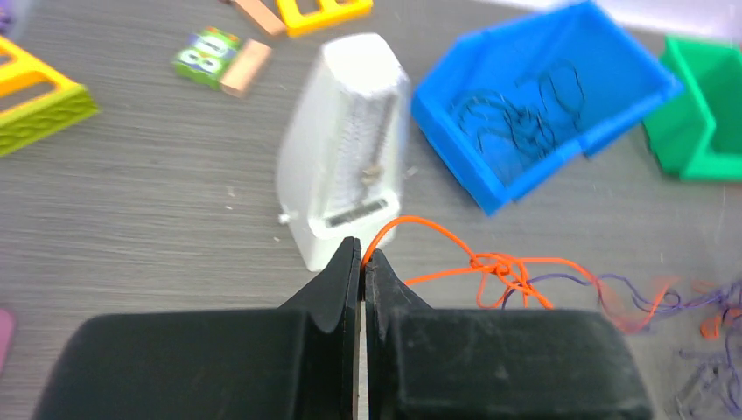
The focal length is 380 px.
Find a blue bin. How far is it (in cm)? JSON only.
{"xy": [542, 85], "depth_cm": 51.3}
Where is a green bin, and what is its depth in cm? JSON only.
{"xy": [694, 127], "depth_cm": 44.6}
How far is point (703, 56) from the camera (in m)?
0.508
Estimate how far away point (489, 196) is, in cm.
36.8
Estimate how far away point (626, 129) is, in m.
0.426
